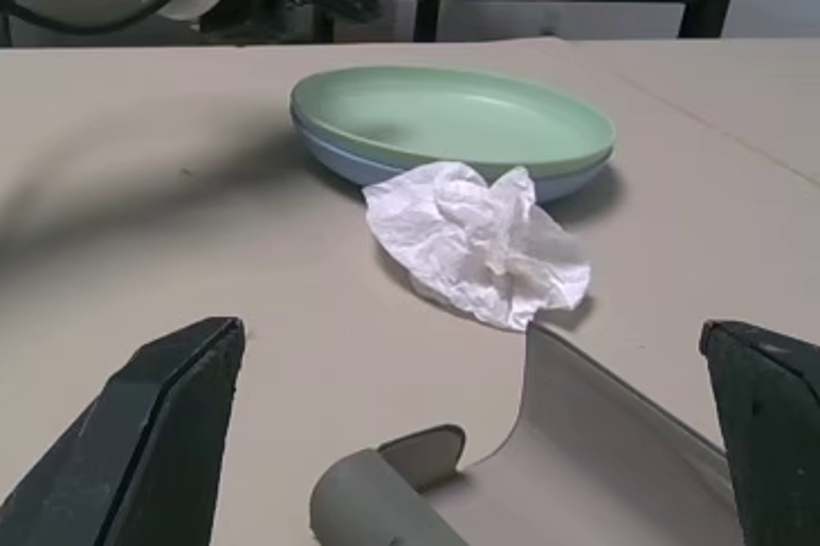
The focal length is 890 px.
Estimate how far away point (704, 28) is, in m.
1.443
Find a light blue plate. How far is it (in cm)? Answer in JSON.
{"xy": [335, 158], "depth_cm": 45.9}
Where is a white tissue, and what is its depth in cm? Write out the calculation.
Position in the image: (475, 243)
Opposite edges: (416, 287), (533, 203)
Apparent size = sqrt((533 - 416)**2 + (287 - 203)**2) = 144 px
Physical size ~ 6.2 cm
Distance = focal length * physical size / apparent size = 890 * 6.2 / 144 = 38.3 cm
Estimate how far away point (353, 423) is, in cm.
31.5
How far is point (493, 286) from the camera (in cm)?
38.4
